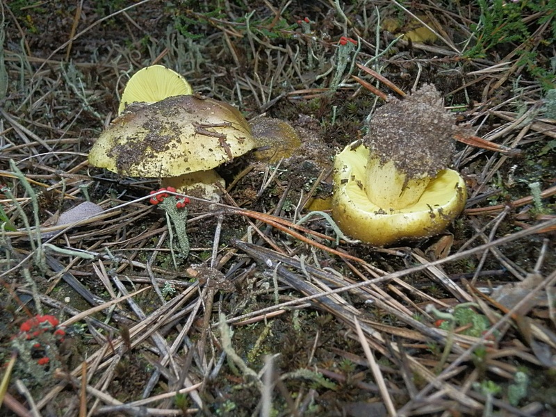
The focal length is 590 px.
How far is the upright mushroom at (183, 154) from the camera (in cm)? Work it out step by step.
Edge pixels: (89, 161), (256, 145)
Real span: about 7.9 cm
Span in the image = sqrt((256 - 89)^2 + (161 - 145)^2) = 168 px
Depth = focal length * real span / span in the image = 590 * 7.9 / 168 = 27.7 cm
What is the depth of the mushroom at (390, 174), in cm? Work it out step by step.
Edge pixels: (423, 84), (422, 238)
Real span: about 6.7 cm
Span in the image = sqrt((423 - 422)^2 + (238 - 84)^2) = 154 px
Depth = focal length * real span / span in the image = 590 * 6.7 / 154 = 25.7 cm
